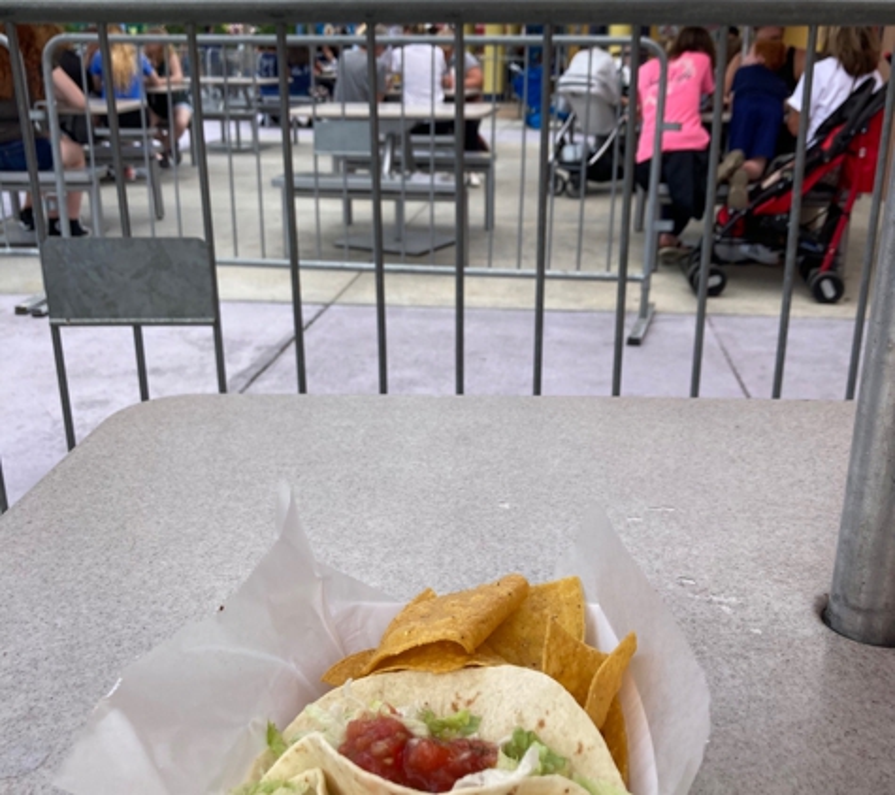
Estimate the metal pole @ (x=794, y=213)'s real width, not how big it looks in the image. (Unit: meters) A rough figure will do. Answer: About 0.02 meters across.
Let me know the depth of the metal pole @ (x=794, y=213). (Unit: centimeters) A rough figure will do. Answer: About 239 centimeters.
